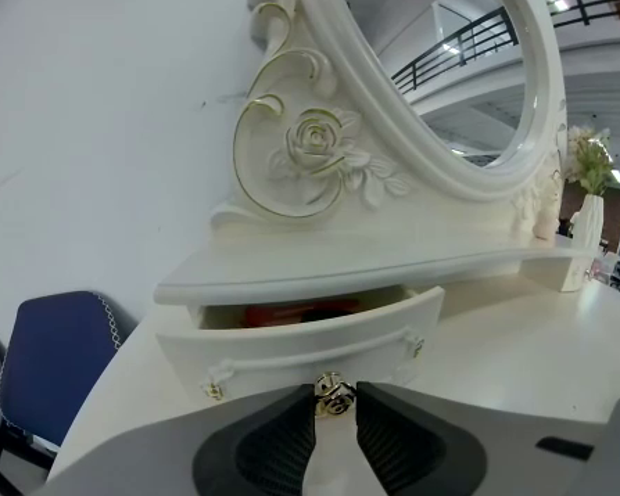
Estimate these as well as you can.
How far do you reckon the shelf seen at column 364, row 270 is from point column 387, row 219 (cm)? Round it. 16 cm.
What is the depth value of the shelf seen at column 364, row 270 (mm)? 116 mm.
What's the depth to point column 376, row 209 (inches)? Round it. 10 in.
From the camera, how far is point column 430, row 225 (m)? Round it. 0.26 m.
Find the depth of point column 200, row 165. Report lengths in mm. 233 mm.
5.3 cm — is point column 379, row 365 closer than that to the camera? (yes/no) No.
